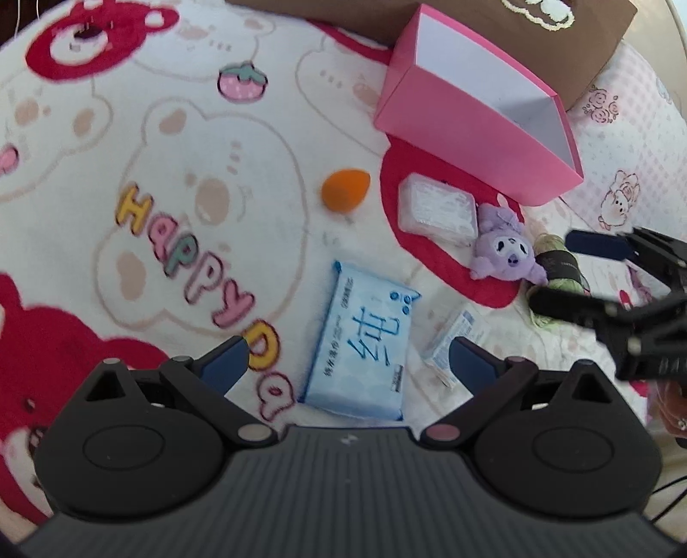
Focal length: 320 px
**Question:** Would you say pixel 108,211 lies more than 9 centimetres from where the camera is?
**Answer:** Yes

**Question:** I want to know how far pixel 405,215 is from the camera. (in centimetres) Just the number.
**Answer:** 32.2

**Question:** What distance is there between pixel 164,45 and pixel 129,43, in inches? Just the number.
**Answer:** 2.1

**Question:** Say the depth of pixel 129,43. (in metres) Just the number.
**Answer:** 0.273

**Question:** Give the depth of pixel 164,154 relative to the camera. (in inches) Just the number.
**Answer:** 10.2

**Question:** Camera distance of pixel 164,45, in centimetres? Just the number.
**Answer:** 29.5

